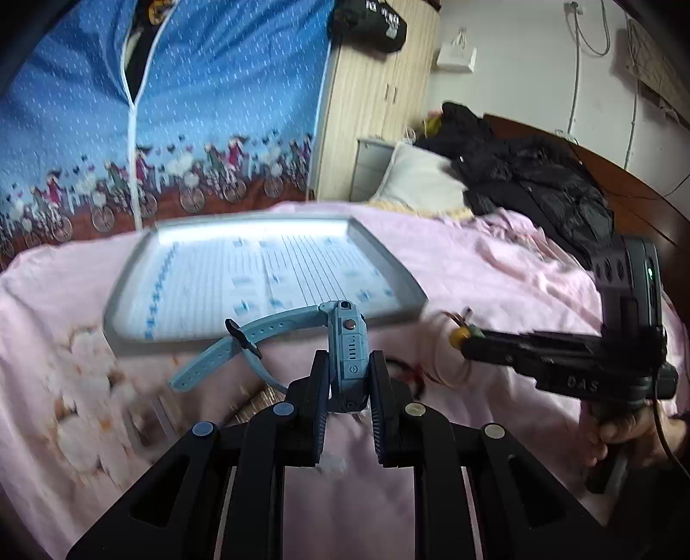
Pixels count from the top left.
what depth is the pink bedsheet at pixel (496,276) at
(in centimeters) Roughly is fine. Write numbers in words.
Forty-one centimetres
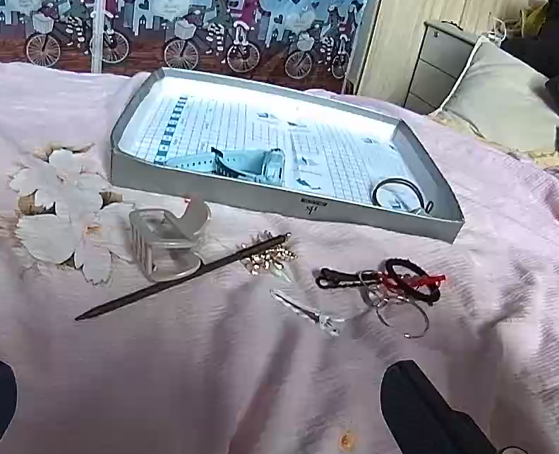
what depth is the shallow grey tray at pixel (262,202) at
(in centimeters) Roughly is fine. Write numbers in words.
Thirty-eight centimetres
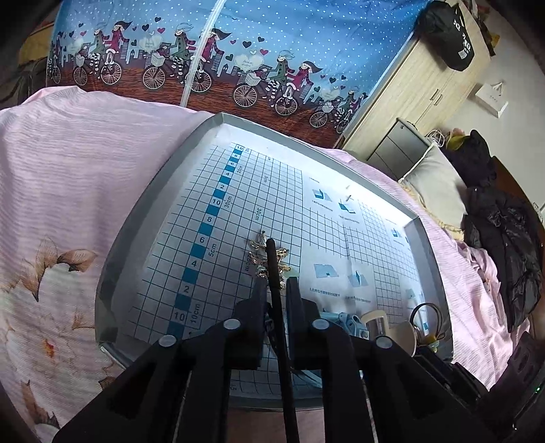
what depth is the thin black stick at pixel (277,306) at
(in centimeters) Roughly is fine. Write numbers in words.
Twelve centimetres
